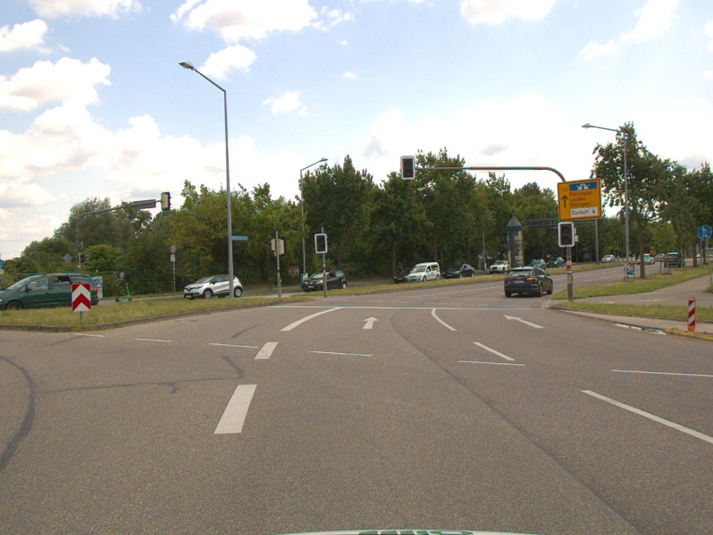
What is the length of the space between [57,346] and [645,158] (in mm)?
44482

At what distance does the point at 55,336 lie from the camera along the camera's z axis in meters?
18.3

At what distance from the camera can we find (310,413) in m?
7.57

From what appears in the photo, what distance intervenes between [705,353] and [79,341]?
13363mm

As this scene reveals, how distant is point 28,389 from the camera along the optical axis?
31.6 feet

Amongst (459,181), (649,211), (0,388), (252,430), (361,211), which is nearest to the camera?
(252,430)

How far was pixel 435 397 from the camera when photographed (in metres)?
8.42

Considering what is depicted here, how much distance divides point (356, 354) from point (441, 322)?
721cm

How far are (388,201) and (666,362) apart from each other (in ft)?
200

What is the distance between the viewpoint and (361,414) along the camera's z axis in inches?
290

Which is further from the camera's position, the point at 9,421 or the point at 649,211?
the point at 649,211

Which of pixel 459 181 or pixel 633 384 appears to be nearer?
pixel 633 384

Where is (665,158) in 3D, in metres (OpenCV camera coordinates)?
(22.49, -7.58, 51.75)

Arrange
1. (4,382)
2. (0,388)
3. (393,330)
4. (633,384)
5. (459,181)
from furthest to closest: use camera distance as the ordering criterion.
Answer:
(459,181)
(393,330)
(4,382)
(0,388)
(633,384)

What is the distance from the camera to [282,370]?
10.9 m

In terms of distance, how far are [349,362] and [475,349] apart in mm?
2634

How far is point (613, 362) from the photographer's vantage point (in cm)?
1082

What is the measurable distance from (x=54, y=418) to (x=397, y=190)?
6624 centimetres

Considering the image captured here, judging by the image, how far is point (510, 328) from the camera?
17.2m

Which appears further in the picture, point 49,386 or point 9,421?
point 49,386

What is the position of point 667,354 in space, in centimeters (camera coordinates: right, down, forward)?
(508, 136, 1163)

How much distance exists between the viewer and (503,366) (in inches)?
420

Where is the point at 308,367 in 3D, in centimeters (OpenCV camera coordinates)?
(-74, 147, 1110)
